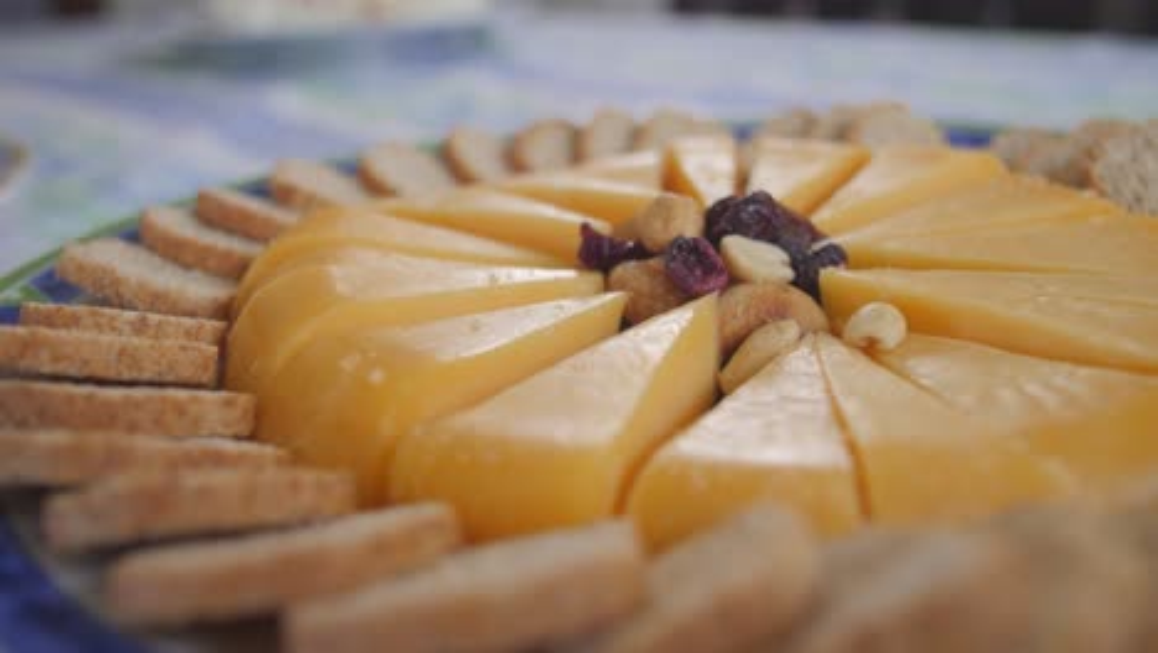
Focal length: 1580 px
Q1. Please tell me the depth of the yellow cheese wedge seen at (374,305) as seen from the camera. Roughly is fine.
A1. About 0.35m.

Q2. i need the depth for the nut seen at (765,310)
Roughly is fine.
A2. About 0.36m.

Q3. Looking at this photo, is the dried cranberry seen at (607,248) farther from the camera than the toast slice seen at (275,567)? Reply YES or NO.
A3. YES.

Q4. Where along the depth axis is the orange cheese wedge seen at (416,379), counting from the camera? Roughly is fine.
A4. About 0.32m.

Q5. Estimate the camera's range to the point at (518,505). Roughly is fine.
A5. About 0.30m.

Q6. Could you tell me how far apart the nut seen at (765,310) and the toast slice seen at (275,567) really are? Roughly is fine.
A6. About 0.13m.

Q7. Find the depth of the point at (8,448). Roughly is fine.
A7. About 0.30m.

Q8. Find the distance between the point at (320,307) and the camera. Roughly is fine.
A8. About 0.35m.

